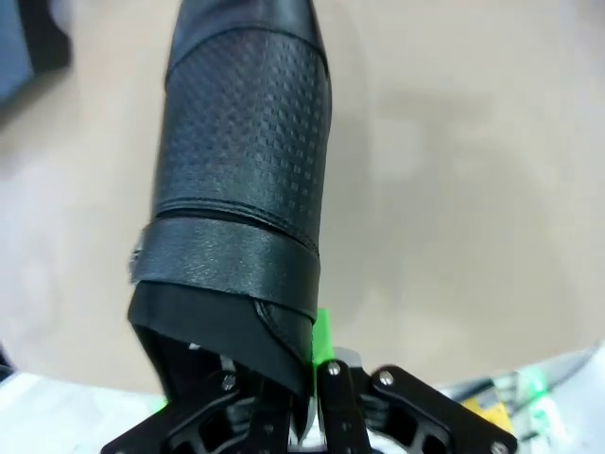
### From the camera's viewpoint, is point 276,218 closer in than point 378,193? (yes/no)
yes

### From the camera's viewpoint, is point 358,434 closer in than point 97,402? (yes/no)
yes

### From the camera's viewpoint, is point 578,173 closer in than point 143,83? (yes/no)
yes

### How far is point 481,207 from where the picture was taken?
23.7 cm

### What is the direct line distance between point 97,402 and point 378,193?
71.5 cm

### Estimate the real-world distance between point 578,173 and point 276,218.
25.9 cm

